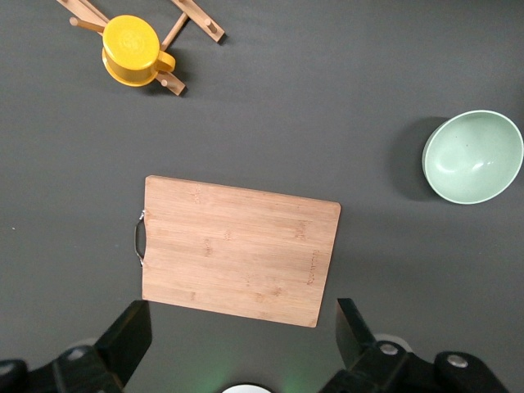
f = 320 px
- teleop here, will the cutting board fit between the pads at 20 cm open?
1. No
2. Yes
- 1.
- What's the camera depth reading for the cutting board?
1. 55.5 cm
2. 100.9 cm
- 1.
